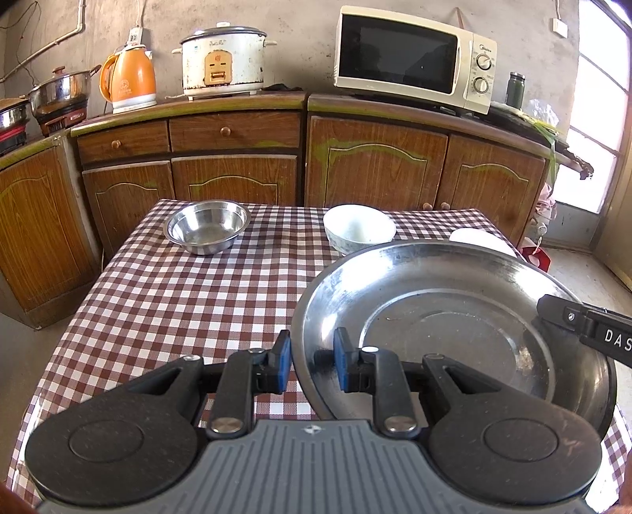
**Is the point at column 507, row 200 more than 1 meter from where the picture was taken? Return a boolean.**
false

**What's the camera depth reading for the point at column 186, row 106 (metres)? Answer in a sentence.**
In camera coordinates, the point at column 186, row 106 has a depth of 0.638 meters.

**distance from camera to the point at column 181, row 481 (metres)? Answer in a sentence.**
The z-distance from the camera to the point at column 181, row 481 is 0.040 meters.

**What's the camera depth reading for the point at column 98, row 217 (metres)? Answer in a sentence.**
The point at column 98, row 217 appears at a camera distance of 0.822 meters.

